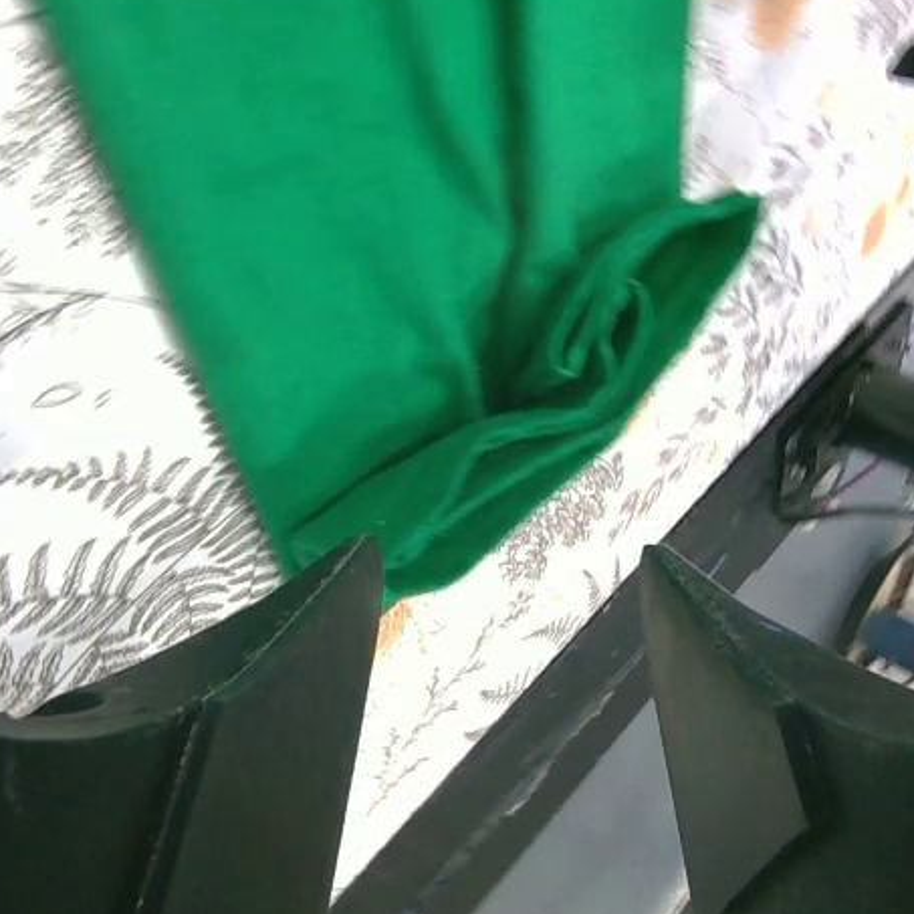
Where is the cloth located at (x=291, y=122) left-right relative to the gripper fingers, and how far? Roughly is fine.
left by 5cm
